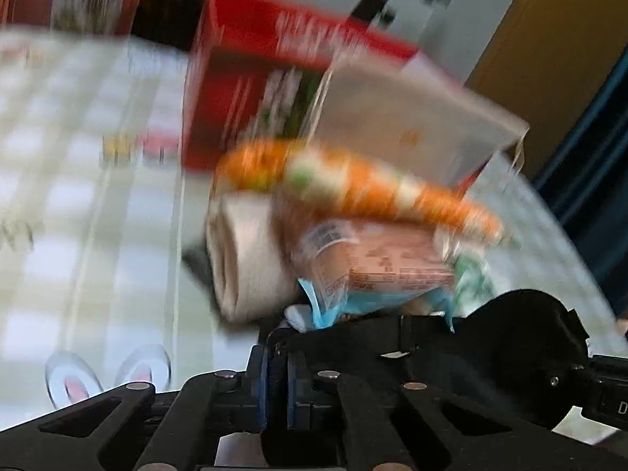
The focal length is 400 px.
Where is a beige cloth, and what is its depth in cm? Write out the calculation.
Location: (253, 279)
Opposite edges: (226, 194), (264, 315)
Size in the image = √((264 − 226)² + (315 − 194)²) = 127 px
Physical size ≈ 7.5 cm
Distance = focal length × physical size / size in the image = 400 × 7.5 / 127 = 23.6 cm
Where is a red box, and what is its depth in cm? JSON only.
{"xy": [262, 52], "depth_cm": 25.9}
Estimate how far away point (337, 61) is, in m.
0.213
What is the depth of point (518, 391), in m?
0.186
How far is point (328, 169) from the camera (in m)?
0.196
